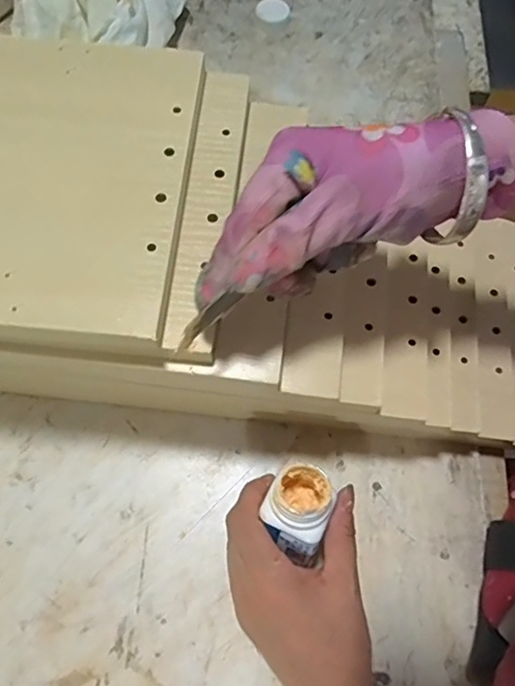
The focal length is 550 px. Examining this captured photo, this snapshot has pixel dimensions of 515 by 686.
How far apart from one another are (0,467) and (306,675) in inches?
9.77

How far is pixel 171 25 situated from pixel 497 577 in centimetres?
53.4

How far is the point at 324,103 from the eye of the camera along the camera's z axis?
533 millimetres

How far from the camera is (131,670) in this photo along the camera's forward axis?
0.351 meters

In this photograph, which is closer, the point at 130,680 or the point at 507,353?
the point at 130,680

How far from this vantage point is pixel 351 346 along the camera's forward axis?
33.2 cm

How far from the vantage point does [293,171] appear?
0.241 metres

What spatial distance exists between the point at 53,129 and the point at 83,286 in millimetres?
106

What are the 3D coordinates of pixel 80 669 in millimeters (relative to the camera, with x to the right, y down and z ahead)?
(-111, 206, 350)

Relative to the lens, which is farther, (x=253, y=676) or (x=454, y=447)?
(x=454, y=447)

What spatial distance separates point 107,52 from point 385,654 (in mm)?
423

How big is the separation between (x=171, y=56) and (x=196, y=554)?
0.326 m

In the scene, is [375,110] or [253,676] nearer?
[253,676]

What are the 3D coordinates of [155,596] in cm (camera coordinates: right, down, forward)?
(-6.8, 16.8, 36.8)

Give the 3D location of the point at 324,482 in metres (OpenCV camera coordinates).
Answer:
(0.039, 0.081, 0.323)

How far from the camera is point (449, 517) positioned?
0.389m

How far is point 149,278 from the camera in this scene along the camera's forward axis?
28.2 centimetres

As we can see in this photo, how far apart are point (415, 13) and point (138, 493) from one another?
1.842ft

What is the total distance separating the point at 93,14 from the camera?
49.2 centimetres

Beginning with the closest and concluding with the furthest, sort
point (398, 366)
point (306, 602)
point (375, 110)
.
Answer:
point (306, 602) → point (398, 366) → point (375, 110)

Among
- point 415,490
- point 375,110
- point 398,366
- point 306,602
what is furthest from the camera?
point 375,110

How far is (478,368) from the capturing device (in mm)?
391

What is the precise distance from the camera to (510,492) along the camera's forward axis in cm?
41.0
